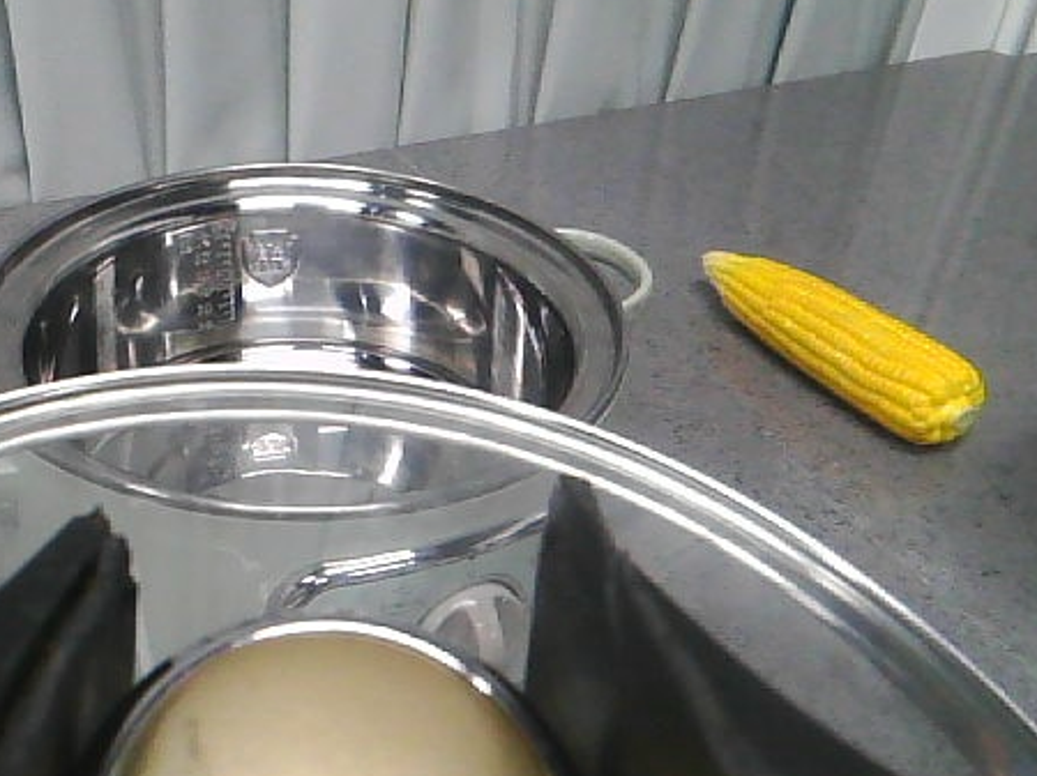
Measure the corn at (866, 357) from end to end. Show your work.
Actual size ≈ 18.2 cm
Edges: (703, 256), (970, 421)
Size in the image = sqrt((970 - 703)^2 + (421 - 256)^2) = 314 px
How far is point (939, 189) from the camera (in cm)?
85.2
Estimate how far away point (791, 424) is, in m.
0.591
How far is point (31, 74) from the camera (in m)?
0.716
